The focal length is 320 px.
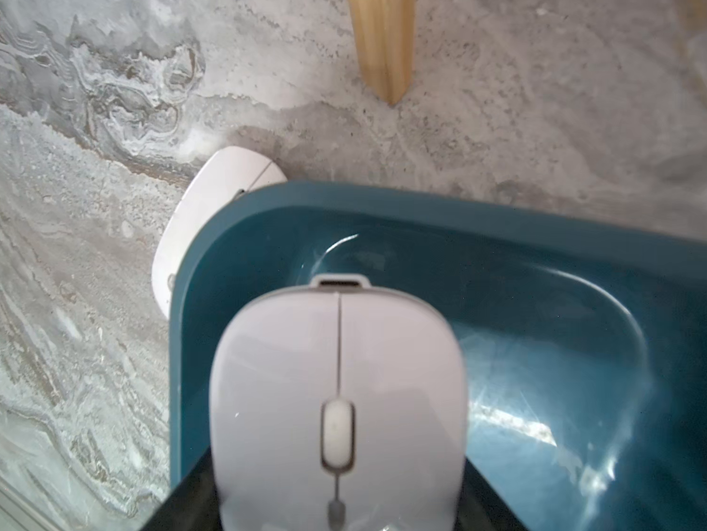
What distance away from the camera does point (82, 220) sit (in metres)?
0.202

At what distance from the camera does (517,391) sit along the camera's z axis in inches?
5.04

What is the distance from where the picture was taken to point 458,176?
120mm

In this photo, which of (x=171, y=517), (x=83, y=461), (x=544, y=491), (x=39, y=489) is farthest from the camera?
(x=39, y=489)

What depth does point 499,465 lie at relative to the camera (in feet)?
0.444

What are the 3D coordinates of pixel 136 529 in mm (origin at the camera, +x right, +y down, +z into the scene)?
(-42, 47, 59)

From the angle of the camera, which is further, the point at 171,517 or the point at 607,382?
the point at 607,382

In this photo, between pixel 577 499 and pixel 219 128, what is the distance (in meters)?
0.211

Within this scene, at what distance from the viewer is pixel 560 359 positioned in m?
0.120

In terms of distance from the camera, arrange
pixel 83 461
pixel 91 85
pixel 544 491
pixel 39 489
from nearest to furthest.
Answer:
pixel 544 491
pixel 91 85
pixel 83 461
pixel 39 489

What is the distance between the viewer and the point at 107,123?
176 millimetres

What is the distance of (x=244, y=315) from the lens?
0.211ft

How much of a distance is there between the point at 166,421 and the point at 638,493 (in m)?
0.252

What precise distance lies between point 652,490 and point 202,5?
0.811 ft

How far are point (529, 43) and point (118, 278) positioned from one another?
242 millimetres

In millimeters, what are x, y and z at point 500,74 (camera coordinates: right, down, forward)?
(49, -60, 110)

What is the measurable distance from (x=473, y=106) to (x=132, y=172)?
0.181 metres

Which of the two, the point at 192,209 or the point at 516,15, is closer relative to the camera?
the point at 516,15

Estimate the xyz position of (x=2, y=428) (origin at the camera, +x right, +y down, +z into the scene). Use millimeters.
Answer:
(-373, 162, 315)

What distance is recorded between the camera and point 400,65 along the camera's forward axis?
0.106 m

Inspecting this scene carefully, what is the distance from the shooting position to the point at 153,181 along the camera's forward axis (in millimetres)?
173

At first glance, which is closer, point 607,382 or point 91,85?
point 607,382

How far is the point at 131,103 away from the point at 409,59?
0.153 metres
